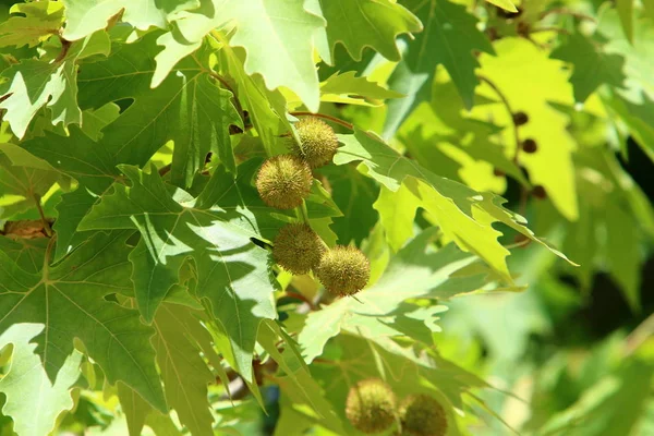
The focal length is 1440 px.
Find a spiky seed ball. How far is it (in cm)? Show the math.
Pixel: (283, 181)
Opposite edges: (261, 196), (307, 167)
Apparent span = sqrt((307 - 261)^2 + (196 - 167)^2) = 54 px
Real span: about 2.6 cm
Distance from the camera = focal length * real span / apparent span = 1440 * 2.6 / 54 = 69.3 cm
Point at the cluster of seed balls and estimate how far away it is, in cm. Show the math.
Pixel: (291, 193)
Opposite edges: (295, 123), (330, 291)
Apparent span = sqrt((330 - 295)^2 + (291 - 123)^2) = 172 px
Real span: about 8.2 cm
Distance from the camera = focal length * real span / apparent span = 1440 * 8.2 / 172 = 68.7 cm
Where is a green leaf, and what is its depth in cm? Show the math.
Pixel: (438, 201)
Opposite edges: (340, 137), (565, 257)
Apparent span = sqrt((565 - 340)^2 + (257 - 137)^2) = 255 px
Real span: about 12.5 cm
Distance from the camera = focal length * real span / apparent span = 1440 * 12.5 / 255 = 70.6 cm
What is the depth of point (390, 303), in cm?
80.6
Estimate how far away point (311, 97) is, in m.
0.620
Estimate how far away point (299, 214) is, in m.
0.699
